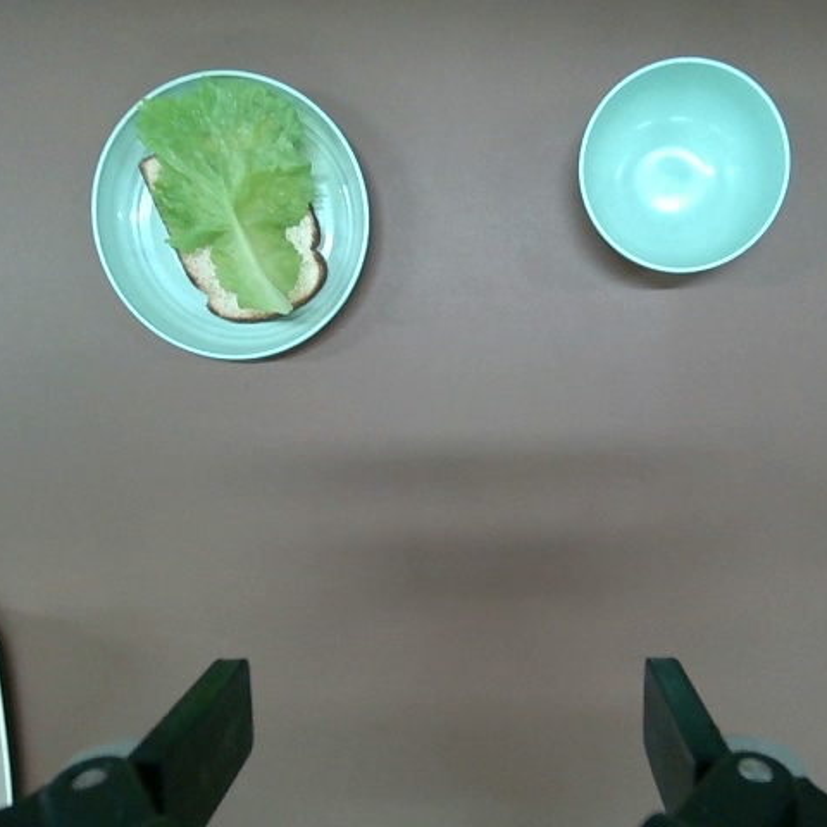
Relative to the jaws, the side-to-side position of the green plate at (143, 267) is 25 centimetres left.
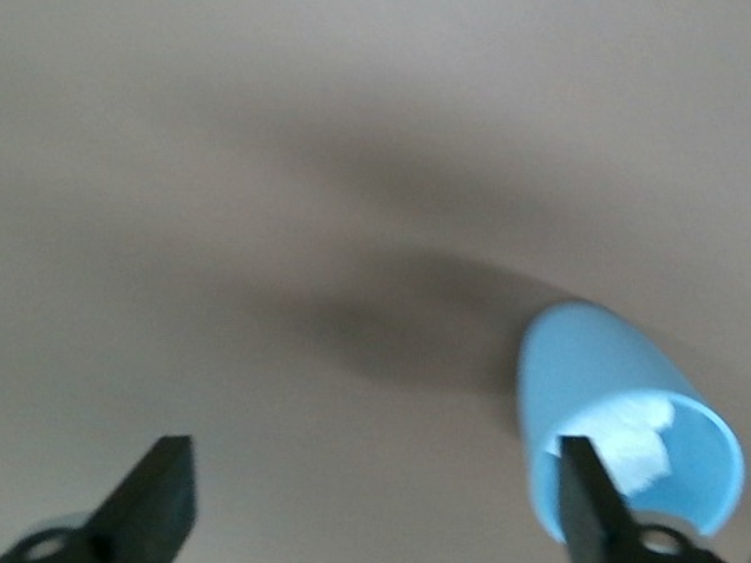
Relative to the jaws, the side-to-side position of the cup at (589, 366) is 8 centimetres right.
